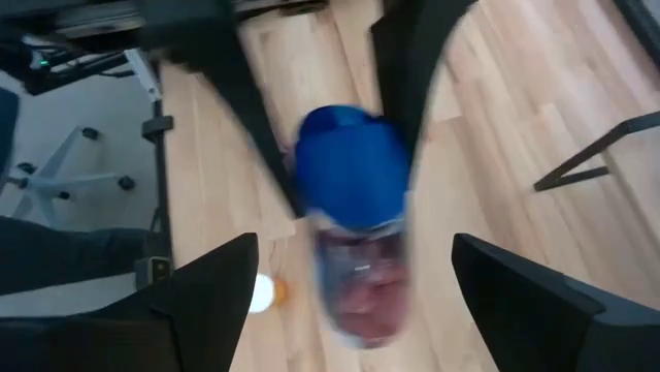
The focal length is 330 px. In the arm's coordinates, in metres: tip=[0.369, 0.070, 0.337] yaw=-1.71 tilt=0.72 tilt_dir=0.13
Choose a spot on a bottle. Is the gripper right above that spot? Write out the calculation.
Bottle: pixel (351, 207)
Spot straight below the gripper: (359, 246)
Offset right in the image ≈ -0.002 m
Offset up in the image ≈ 0.012 m
Image right, in the arm's axes = (cos(yaw), sin(yaw)) = (cos(-1.71), sin(-1.71)) = (-0.139, -0.990)
Image up, in the arm's axes = (-sin(yaw), cos(yaw)) = (0.990, -0.139)
Move = offset right · image right + offset up · image up = -0.002 · (-0.139, -0.990) + 0.012 · (0.990, -0.139) = (0.012, 0.000) m
New position = tip + move = (0.369, 0.070) + (0.012, 0.000) = (0.381, 0.070) m
Length of the move = √(0.012² + 0.000²) = 0.012 m
Lined up (within 0.02 m)? 0.012 < 0.02, so yes
